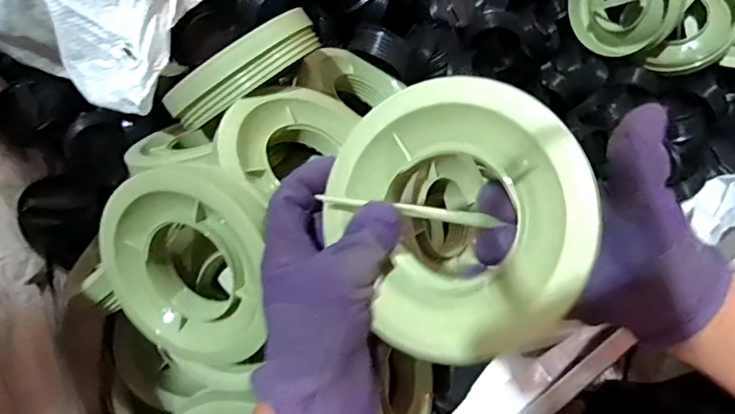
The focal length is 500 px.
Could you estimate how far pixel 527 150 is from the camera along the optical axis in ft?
0.764

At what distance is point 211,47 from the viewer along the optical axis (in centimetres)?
49.7

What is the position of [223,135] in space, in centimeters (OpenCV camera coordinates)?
(-9.8, -4.8, 34.3)

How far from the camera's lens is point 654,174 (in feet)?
0.813

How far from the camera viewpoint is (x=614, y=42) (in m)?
0.659

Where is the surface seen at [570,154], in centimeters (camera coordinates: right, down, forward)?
(8.9, -2.3, 22.2)

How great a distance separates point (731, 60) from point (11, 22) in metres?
0.810

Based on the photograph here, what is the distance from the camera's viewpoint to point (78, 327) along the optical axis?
48.6 centimetres

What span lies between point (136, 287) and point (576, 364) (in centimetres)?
39.6

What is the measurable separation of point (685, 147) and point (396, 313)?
22.81 inches

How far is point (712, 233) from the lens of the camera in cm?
55.2

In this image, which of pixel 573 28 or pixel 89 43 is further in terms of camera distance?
pixel 573 28

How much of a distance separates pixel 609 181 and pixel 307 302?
0.168 m

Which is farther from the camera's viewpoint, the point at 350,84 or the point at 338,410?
the point at 350,84

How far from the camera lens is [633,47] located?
2.098 ft

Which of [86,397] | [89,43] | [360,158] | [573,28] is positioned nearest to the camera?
[360,158]

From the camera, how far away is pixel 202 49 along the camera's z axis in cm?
49.1

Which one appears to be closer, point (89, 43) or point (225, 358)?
point (225, 358)

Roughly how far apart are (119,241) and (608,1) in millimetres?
628

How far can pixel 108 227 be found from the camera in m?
0.331

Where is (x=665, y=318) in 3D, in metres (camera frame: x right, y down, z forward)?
(0.158, 0.059, 0.268)

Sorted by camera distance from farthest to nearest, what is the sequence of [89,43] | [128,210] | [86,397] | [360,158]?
1. [86,397]
2. [89,43]
3. [128,210]
4. [360,158]

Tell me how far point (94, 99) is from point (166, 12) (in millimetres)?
96
